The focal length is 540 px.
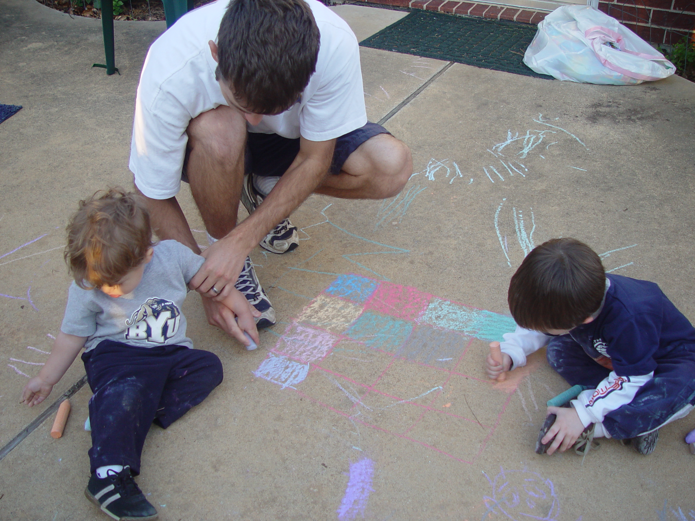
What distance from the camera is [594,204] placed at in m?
2.16

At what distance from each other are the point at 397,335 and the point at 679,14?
3.15m

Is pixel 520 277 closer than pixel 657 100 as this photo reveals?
Yes

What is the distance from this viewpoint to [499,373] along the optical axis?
150cm

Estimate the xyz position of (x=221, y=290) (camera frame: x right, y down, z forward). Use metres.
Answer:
(-0.36, 0.09, 1.56)

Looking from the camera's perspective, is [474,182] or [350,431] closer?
[350,431]

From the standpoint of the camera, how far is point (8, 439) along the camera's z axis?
1.36 metres

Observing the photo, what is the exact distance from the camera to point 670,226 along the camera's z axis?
2.02 meters

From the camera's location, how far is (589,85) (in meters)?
3.07

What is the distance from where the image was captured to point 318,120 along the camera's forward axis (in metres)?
1.68

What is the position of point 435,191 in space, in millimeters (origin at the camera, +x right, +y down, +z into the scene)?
(367, -289, 2281)

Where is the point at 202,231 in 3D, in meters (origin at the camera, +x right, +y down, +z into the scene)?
(-0.56, -0.11, 2.11)

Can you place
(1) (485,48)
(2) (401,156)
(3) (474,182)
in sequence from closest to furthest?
(2) (401,156)
(3) (474,182)
(1) (485,48)

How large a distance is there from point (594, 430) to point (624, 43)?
2703mm

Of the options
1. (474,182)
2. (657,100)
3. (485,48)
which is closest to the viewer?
(474,182)

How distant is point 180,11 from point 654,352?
9.23 ft

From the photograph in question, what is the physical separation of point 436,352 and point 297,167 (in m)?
0.72

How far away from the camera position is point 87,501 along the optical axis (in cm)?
123

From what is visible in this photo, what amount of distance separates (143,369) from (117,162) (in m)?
1.41

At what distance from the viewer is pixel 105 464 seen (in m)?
1.21

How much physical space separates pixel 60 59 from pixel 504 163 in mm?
2785

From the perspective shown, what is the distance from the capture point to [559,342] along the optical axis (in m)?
1.53

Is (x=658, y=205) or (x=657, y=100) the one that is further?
(x=657, y=100)
